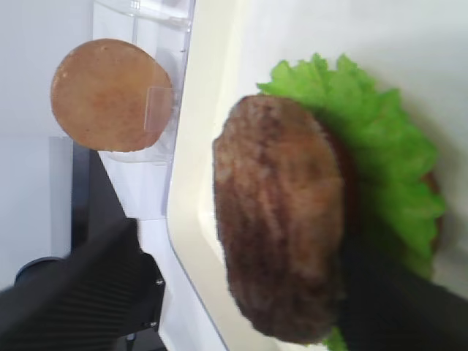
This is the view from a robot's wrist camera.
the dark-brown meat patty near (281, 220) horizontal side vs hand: right
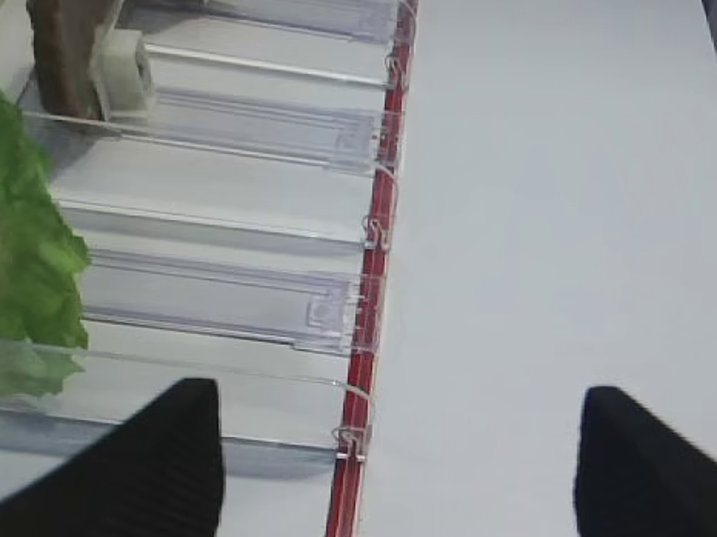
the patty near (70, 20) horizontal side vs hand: left
